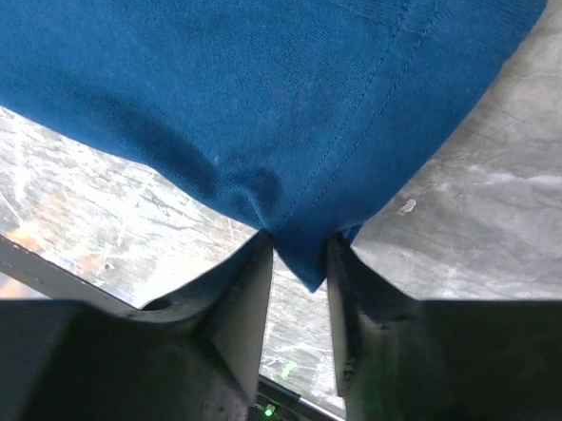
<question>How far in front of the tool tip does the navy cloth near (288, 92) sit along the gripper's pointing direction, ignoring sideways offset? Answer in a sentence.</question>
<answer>The forward distance from the fingertips along the approach axis to the navy cloth is 13 mm.</answer>
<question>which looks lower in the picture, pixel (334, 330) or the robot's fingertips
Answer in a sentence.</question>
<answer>In the picture, pixel (334, 330) appears lower than the robot's fingertips.</answer>
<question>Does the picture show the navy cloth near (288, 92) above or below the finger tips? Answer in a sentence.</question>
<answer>The navy cloth near (288, 92) appears above the finger tips in the picture.</answer>
